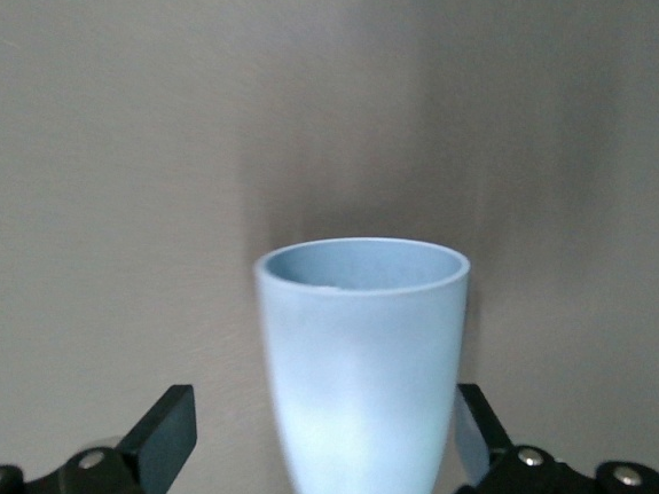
Between the spot at (109, 23) and the spot at (81, 472), the one that lies farther from the camera is the spot at (109, 23).
The camera is separated from the spot at (558, 203) by 19.8 cm.
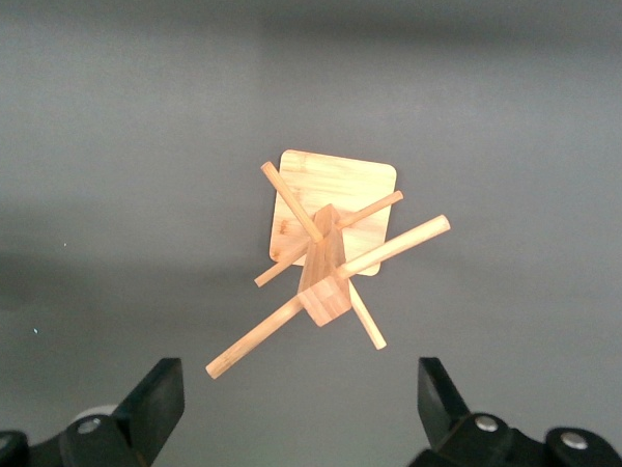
Between the spot at (52, 428) and the spot at (329, 130), the one that lies farther from the camera is the spot at (52, 428).
The camera is separated from the spot at (448, 202) by 57.6 cm.
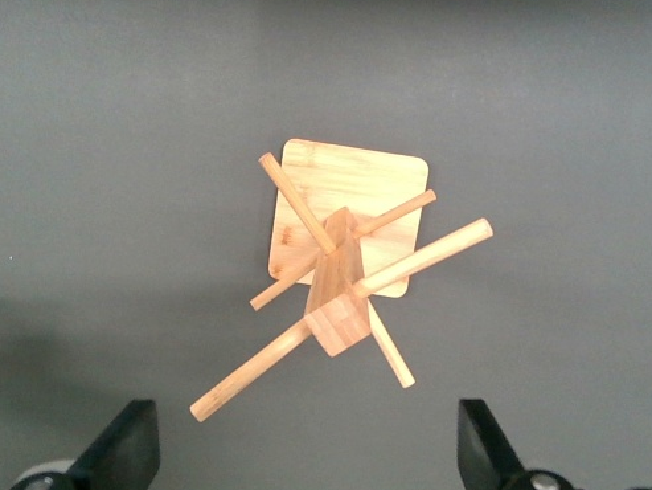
The camera is separated from the spot at (267, 327) by 61.9 cm.
